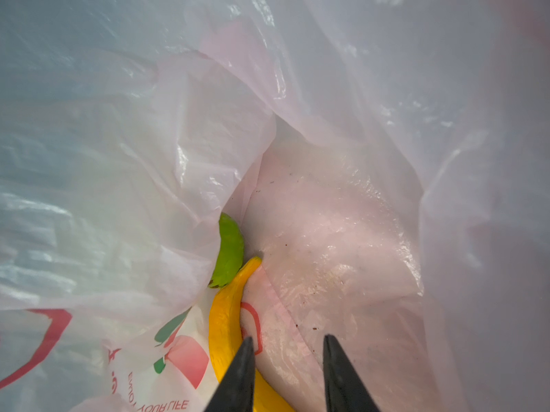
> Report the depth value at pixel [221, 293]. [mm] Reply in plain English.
Its depth is about 235 millimeters.
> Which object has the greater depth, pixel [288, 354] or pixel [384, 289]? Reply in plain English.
Pixel [288, 354], it's more distant.
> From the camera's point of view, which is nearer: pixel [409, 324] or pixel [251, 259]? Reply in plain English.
Pixel [409, 324] is closest.
